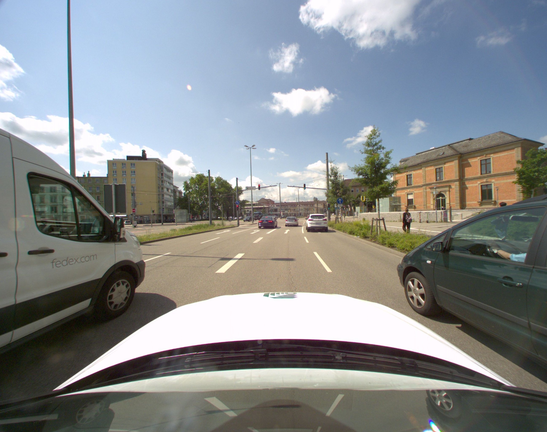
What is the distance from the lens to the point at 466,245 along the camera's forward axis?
7.91 feet

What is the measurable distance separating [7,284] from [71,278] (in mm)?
607

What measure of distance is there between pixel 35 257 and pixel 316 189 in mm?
30730

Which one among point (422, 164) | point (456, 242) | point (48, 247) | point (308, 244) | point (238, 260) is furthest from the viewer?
point (422, 164)

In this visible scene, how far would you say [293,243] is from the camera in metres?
11.3

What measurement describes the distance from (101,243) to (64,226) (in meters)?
0.49

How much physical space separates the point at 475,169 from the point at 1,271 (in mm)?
48520

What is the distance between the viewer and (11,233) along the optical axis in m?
1.89

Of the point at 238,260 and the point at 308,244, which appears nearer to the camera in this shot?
the point at 238,260

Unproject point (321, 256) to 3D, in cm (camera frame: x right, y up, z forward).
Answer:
(165, -156, 767)

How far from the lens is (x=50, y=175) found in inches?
86.8

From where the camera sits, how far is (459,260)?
2435 mm

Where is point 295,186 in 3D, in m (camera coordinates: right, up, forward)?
(2.77, 4.27, 31.26)

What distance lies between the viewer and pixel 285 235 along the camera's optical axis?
1542 cm

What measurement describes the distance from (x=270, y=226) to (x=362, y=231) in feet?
42.2

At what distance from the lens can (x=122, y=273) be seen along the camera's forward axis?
3212 mm

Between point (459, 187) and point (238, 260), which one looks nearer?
point (238, 260)

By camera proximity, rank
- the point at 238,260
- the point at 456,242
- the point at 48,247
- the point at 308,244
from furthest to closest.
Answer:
the point at 308,244 > the point at 238,260 > the point at 456,242 > the point at 48,247

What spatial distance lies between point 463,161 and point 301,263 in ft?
145

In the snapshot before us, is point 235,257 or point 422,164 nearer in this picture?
point 235,257

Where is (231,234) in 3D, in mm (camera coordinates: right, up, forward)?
(-3780, -1588, 16746)

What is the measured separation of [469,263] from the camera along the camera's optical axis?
2.29 m

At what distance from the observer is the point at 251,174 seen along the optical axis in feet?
126
